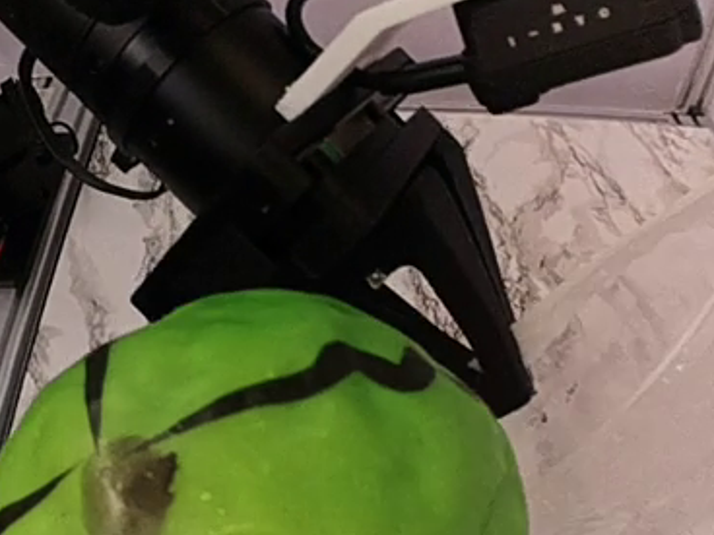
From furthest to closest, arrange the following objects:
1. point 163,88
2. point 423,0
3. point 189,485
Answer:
1. point 163,88
2. point 423,0
3. point 189,485

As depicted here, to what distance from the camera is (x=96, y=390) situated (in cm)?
7.1

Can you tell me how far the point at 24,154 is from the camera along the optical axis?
1.655ft

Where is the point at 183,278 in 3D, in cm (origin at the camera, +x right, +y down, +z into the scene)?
(-4.0, 0.3, 15.0)

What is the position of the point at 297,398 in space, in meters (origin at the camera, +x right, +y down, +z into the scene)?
(-0.006, 0.014, 0.069)

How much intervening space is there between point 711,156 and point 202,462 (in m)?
0.775

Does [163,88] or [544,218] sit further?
[544,218]

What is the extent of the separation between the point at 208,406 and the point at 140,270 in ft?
1.639

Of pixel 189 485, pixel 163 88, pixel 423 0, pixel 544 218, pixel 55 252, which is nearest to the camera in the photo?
pixel 189 485

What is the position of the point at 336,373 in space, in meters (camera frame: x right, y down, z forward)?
(-0.002, 0.012, 0.074)

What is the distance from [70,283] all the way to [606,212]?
495 mm

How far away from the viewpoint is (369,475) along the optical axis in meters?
0.066

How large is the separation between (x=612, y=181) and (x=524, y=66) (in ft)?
1.854

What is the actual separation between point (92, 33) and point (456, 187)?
10.3cm

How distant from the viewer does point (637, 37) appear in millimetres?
122

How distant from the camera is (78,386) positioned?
0.073 m

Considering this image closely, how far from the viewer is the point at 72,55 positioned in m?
0.157

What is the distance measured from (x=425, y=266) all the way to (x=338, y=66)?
2.10 inches

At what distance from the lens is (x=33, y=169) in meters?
0.535

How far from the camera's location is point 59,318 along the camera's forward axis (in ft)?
1.637

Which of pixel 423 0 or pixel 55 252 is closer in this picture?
pixel 423 0

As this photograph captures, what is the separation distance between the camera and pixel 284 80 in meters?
0.159
